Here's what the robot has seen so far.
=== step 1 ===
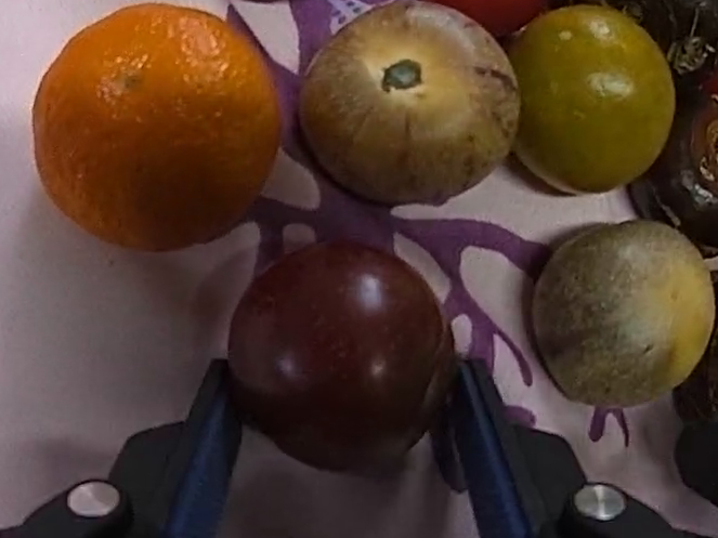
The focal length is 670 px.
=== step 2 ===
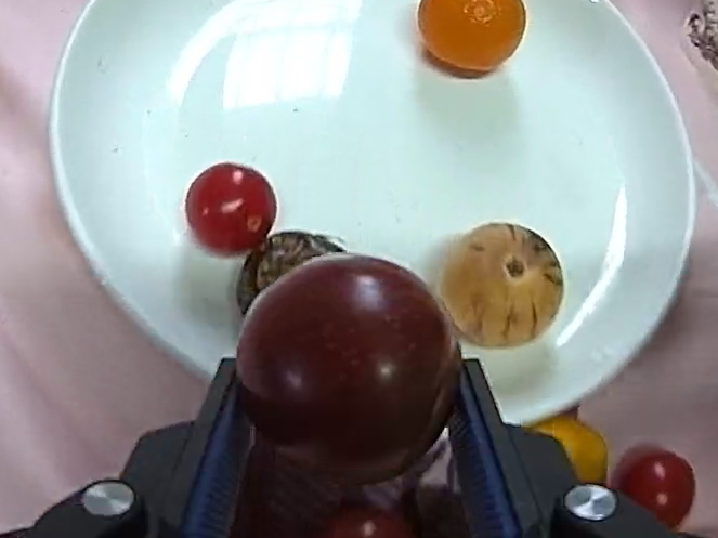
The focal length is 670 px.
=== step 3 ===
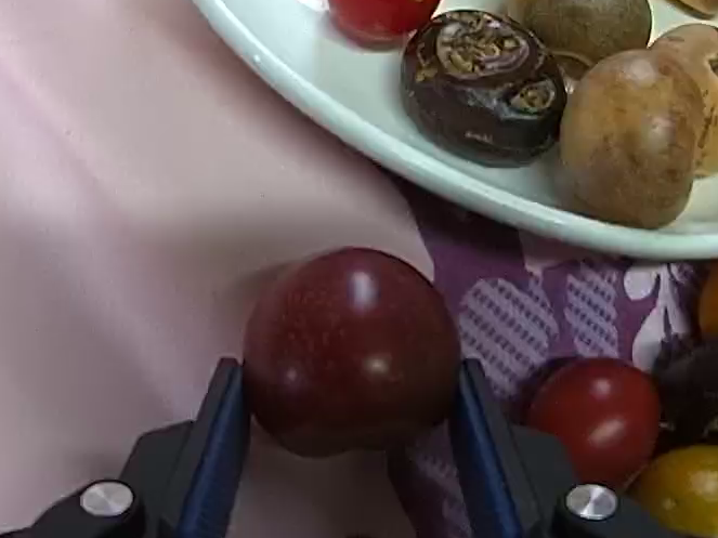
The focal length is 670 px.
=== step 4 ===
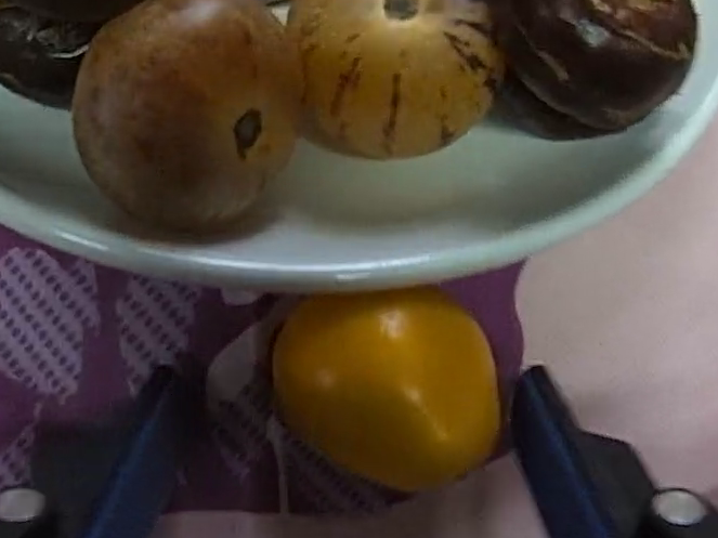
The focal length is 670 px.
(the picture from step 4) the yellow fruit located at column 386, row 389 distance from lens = 10.4 cm.
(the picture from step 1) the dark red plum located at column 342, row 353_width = 3.7 cm.
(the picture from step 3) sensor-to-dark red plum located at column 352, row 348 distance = 10.7 cm.
